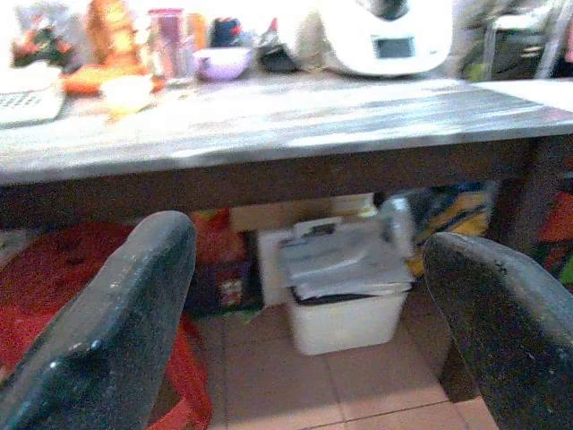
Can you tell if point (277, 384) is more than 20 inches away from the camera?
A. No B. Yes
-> B
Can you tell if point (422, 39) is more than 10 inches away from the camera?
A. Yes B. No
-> A
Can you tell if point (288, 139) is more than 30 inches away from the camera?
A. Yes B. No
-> B
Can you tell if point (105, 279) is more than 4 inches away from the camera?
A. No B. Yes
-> A
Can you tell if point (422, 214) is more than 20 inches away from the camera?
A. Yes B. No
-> A
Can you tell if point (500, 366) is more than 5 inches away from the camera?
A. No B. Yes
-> A
